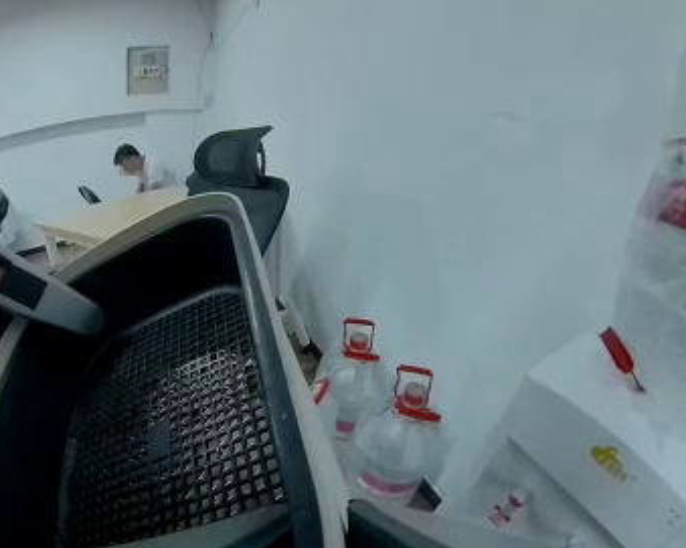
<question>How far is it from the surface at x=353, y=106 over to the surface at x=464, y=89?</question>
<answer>19.6 inches</answer>
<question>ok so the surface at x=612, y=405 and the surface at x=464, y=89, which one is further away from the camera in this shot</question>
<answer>the surface at x=464, y=89</answer>
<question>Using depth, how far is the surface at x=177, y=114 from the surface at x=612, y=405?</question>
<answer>166.0 inches</answer>
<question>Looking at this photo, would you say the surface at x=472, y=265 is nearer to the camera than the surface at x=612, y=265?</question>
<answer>nope</answer>
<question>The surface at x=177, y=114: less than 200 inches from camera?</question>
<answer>yep</answer>
